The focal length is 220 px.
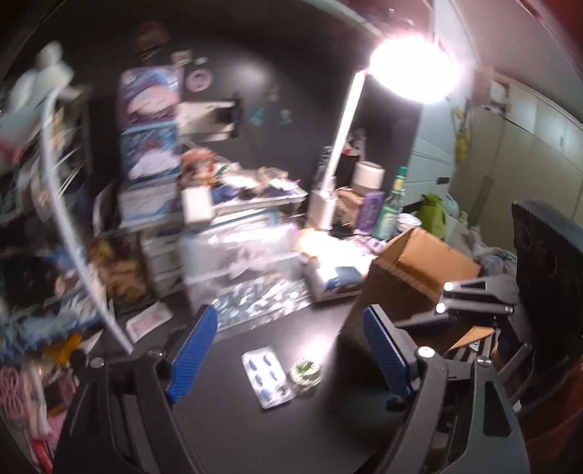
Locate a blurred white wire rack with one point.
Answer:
(69, 233)

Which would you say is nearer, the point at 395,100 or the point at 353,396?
the point at 353,396

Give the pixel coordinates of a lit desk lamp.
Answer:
(414, 68)

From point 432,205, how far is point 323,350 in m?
1.120

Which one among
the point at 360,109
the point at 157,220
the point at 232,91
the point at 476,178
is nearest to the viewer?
the point at 157,220

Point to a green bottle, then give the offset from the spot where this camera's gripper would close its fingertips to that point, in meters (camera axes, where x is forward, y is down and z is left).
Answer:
(392, 208), offset (0.417, -0.137, -0.271)

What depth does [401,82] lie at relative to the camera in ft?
1.020

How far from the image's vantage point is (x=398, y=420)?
0.738ft

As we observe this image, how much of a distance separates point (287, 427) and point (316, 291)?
252 mm

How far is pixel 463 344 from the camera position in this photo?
0.193m

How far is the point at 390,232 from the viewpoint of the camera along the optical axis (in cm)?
58.2

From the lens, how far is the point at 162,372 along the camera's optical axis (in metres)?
0.065

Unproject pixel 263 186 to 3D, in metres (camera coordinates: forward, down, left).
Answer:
(0.416, -0.115, 0.052)

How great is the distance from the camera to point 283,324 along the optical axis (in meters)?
0.366

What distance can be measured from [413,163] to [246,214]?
2.820 ft

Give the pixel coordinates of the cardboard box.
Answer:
(412, 274)

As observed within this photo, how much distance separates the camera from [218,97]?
387 millimetres

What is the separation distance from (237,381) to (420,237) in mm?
386

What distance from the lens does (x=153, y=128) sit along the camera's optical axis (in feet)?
0.787

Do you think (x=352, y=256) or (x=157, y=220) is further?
(x=352, y=256)

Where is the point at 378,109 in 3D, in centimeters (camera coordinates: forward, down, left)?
(56.9, -43.1, -27.7)
